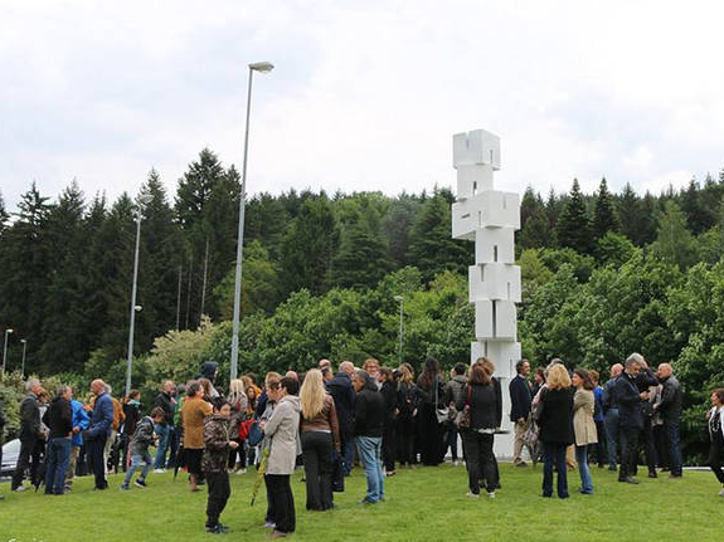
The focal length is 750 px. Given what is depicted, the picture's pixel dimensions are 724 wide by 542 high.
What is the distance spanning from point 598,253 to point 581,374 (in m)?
57.8

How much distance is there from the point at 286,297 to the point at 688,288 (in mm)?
44514

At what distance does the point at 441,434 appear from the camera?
47.9ft

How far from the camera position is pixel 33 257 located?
253 feet

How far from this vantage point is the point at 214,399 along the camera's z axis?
40.3ft

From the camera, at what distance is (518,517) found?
924 cm

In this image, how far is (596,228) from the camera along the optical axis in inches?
2774

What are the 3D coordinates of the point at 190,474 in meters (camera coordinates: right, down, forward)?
(-2.77, 3.30, 12.17)

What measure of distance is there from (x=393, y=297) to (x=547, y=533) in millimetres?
43297

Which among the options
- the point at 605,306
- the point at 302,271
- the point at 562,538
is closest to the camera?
the point at 562,538

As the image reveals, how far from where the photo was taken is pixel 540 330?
4274cm

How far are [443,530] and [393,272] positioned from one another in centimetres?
6252

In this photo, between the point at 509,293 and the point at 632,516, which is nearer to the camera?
the point at 632,516

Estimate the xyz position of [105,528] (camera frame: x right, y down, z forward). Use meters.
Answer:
(-3.22, 3.23, 9.42)

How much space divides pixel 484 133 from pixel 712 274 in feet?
64.8

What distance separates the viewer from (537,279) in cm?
5628

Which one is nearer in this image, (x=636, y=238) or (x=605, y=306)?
(x=605, y=306)

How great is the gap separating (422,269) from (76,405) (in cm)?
5744

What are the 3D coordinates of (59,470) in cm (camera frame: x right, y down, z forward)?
(-502, 332, 1249)

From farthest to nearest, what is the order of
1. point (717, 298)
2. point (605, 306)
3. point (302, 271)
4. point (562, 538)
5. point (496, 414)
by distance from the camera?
point (302, 271)
point (605, 306)
point (717, 298)
point (496, 414)
point (562, 538)

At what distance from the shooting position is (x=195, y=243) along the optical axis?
77.9 meters

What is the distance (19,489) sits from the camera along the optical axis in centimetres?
1347

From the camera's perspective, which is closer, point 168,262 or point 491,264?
point 491,264
